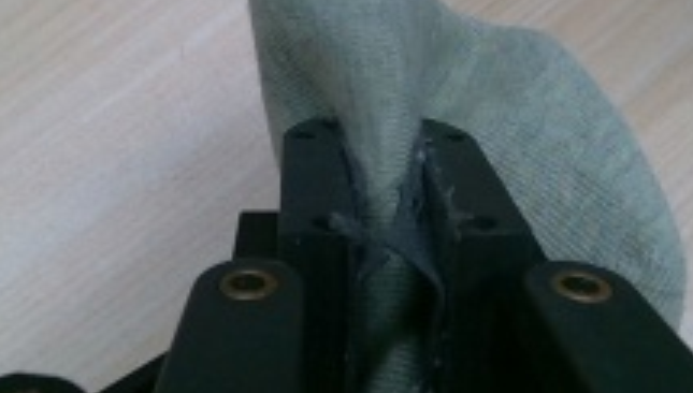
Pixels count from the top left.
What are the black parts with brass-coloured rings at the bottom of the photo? The robot gripper's fingers
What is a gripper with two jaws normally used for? It is used to grasp and hold objects so they can be picked up or moved.
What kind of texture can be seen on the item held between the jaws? It has fine, closely spaced ribbed lines, like knitted or woven fabric.
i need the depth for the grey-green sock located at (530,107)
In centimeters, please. About 13.2 cm from the camera.
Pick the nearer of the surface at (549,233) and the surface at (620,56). That would be the surface at (549,233).
